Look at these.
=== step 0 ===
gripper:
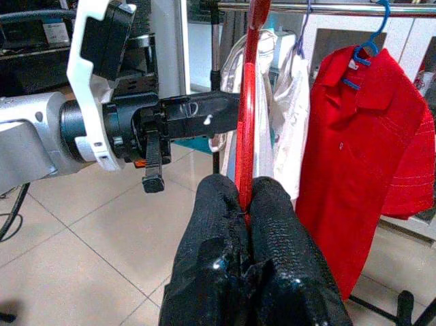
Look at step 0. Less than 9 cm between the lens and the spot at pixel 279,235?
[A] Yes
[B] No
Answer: [A]
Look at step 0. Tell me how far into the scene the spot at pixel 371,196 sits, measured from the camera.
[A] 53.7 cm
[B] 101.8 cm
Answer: [A]
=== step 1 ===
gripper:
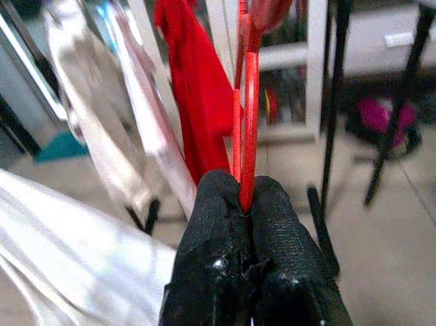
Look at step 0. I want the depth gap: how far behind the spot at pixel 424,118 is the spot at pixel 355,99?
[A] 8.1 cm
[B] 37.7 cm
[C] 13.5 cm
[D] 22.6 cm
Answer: [C]
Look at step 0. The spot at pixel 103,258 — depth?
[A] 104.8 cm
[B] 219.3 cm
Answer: [A]
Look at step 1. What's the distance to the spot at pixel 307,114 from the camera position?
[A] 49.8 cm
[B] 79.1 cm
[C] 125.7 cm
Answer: [C]
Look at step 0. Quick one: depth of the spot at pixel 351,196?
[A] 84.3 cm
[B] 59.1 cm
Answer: [B]
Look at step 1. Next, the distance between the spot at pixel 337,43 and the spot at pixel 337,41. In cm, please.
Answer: 0.5 cm
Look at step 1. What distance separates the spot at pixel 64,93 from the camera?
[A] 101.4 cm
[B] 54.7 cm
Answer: [B]
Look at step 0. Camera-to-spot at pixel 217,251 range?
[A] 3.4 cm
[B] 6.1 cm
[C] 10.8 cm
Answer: [B]
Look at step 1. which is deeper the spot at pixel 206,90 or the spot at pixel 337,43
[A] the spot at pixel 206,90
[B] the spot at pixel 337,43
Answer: [B]
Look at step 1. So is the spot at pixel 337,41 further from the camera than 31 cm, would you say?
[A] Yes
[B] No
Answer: [A]
